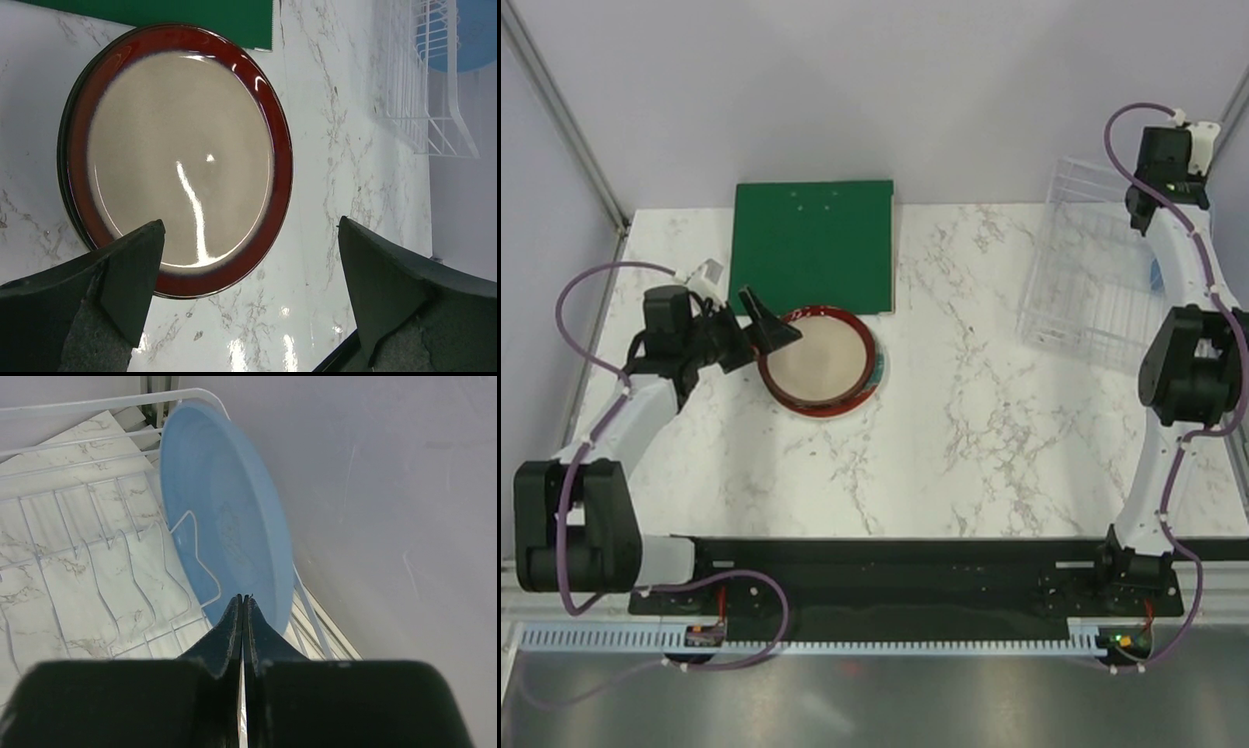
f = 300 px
By how much should the gripper move forward to bring its tips level with the light blue plate located at x=225, y=515?
=> around 10.6 cm
How much further along its pointing direction must the tool tip go to reach the level of the dish rack located at x=77, y=569?
=> around 11.0 cm
Must the end effector translate rightward to align with the light blue plate located at x=225, y=515? True or false?
=> false
Sideways distance, fingertips to the dish rack located at x=77, y=569?
=> 16.6 cm to the left
